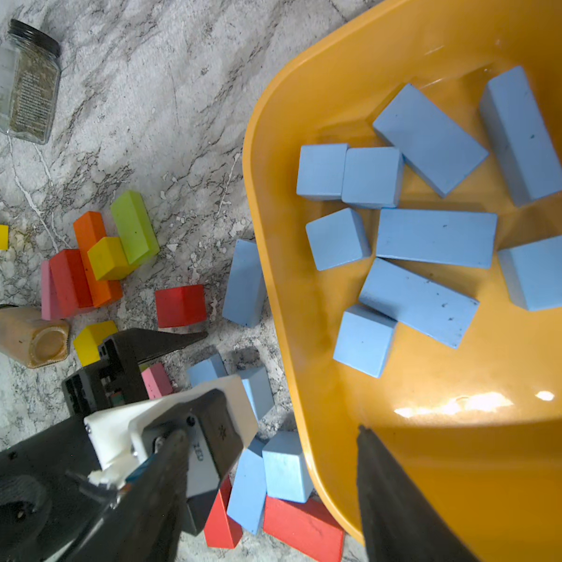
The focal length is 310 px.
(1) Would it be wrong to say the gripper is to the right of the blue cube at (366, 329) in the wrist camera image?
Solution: Yes.
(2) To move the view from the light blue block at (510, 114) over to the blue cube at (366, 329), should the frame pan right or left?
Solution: Left.
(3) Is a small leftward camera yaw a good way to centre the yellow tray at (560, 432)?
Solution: No.
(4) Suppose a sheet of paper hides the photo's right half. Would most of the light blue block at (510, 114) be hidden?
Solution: Yes.
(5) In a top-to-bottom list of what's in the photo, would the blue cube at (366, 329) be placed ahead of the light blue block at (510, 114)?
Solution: No.
